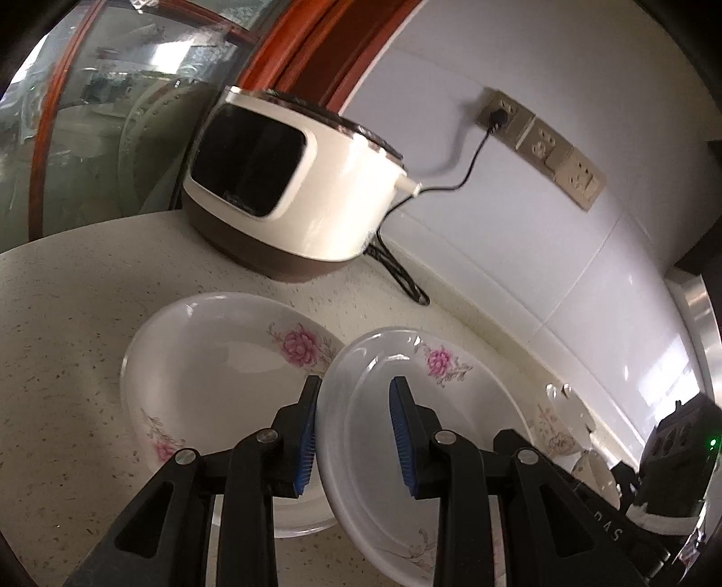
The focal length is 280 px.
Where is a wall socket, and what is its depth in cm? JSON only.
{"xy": [525, 133], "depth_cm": 34.2}
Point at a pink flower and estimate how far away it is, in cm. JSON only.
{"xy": [299, 347], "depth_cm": 19.2}
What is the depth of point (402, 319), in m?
0.362
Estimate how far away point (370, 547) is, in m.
0.060
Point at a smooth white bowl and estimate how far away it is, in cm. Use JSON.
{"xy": [209, 370], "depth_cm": 14.5}
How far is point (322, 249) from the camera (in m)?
0.255
